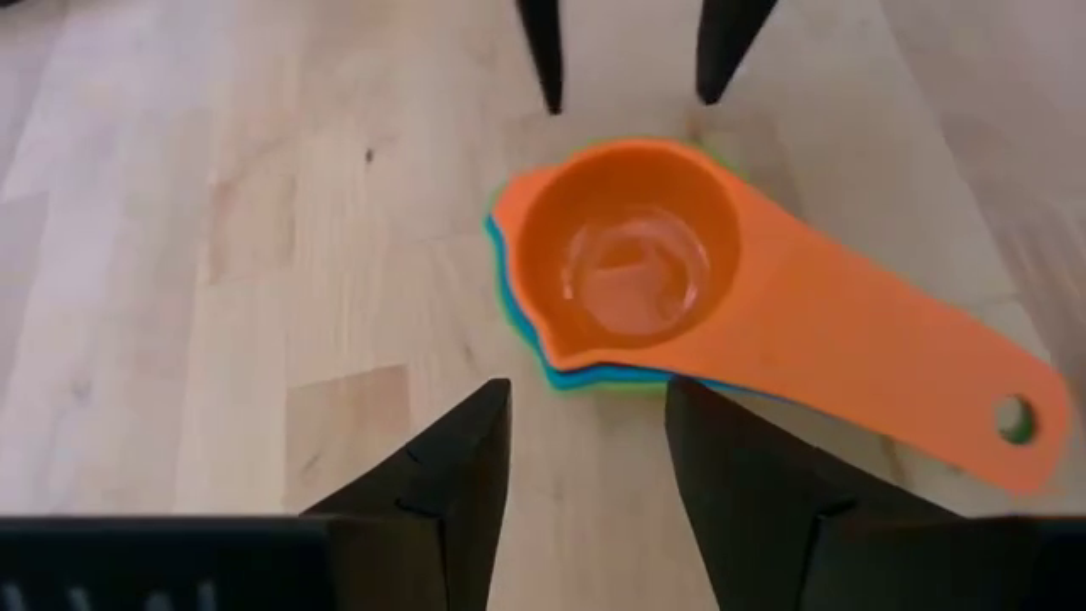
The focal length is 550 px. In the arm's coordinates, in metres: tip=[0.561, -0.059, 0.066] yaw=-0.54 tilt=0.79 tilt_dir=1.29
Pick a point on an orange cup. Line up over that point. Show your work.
Orange cup: pixel (676, 279)
Where the gripper would land: (632, 451)
Gap right in the picture ≈ 0.018 m
Gap up in the picture ≈ 0.044 m
Picture right, in the arm's axes = (cos(yaw), sin(yaw)) = (cos(-0.54), sin(-0.54)) = (0.858, -0.514)
Picture up, in the arm's axes = (-sin(yaw), cos(yaw)) = (0.514, 0.858)
Move = gap right * picture right + gap up * picture up = 0.018 * (0.858, -0.514) + 0.044 * (0.514, 0.858) = (0.038, 0.028) m
Target = tip + move = (0.561, -0.059) + (0.038, 0.028) = (0.599, -0.031) m
Length of the move = sqrt(0.038^2 + 0.028^2) = 0.047 m
Already lined up (within 0.02 m)? 0.047 >= 0.02, so no
